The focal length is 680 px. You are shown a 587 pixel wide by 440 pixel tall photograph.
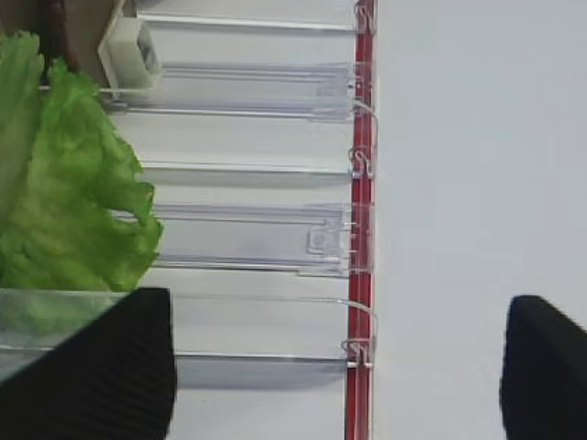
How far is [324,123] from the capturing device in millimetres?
383

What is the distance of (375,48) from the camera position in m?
0.418

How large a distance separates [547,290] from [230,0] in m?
0.273

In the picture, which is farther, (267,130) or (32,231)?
(267,130)

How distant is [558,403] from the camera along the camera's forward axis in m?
0.095

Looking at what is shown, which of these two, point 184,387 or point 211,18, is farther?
point 211,18

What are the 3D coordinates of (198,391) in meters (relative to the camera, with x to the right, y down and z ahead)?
(-0.040, 0.073, 0.300)

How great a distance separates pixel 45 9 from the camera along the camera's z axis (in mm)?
323

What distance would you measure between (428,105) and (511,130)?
0.049 meters

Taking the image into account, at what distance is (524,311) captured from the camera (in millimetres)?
109

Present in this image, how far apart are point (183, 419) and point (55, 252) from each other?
0.088 meters

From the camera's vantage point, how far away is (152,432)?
0.372 feet

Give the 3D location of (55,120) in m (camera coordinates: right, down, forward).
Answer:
(-0.094, -0.040, 0.278)

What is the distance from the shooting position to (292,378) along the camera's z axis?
0.988 feet

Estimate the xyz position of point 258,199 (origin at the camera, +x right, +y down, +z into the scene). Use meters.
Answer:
(-0.018, -0.011, 0.355)

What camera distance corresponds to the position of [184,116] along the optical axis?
39.1cm

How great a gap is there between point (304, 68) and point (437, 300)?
0.169 m

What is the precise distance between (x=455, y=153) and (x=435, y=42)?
91mm

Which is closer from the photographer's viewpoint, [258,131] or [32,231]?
[32,231]

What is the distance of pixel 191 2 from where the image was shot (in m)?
0.448

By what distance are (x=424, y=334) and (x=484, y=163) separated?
10.8 centimetres

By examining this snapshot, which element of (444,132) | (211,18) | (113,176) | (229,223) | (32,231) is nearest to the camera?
(113,176)

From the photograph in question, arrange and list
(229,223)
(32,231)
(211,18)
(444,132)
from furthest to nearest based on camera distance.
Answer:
(211,18), (444,132), (229,223), (32,231)
